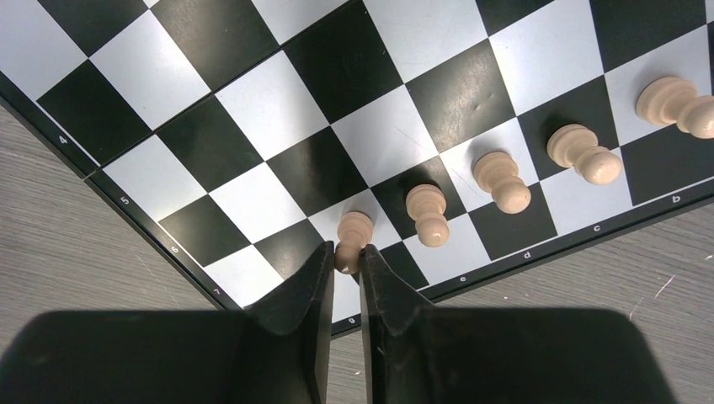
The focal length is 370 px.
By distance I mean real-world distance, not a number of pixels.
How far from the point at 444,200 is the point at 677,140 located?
9.1 cm

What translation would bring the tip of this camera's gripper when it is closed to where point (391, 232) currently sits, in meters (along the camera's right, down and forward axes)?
(0.021, -0.006, 0.017)

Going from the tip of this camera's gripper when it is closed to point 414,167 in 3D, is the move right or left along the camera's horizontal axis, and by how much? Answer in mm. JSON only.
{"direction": "right", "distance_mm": 28}

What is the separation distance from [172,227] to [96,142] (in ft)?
0.154

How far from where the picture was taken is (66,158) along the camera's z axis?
15.1 cm

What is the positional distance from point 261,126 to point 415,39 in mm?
65

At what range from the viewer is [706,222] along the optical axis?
0.177 meters

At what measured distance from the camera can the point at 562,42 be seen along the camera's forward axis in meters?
0.122

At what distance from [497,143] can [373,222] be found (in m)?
0.061

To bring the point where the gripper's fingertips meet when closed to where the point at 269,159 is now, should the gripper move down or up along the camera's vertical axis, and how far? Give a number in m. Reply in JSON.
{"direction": "up", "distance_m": 0.037}

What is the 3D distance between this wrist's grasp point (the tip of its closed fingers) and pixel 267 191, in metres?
0.042

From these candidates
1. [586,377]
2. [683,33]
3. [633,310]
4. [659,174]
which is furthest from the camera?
[633,310]

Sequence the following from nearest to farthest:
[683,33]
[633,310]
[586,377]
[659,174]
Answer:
[586,377] < [683,33] < [659,174] < [633,310]

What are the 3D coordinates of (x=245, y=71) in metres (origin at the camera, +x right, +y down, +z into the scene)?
(-0.039, -0.049, 0.131)

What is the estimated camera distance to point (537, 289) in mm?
204

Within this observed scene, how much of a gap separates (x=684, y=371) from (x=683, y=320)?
2.08 inches

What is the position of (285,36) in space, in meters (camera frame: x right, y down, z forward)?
(-0.023, -0.058, 0.124)

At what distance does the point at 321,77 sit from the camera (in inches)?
5.15

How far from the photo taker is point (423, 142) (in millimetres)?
143

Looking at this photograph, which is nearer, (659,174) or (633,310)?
(659,174)

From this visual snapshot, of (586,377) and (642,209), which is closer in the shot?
(586,377)

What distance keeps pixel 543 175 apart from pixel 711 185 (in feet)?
0.228

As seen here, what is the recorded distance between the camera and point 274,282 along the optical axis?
0.606 feet

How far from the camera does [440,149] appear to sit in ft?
0.473

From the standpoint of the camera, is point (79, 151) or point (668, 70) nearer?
point (668, 70)

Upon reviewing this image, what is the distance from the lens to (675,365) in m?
0.235

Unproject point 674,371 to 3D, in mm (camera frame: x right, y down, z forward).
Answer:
(213, 109, 238)
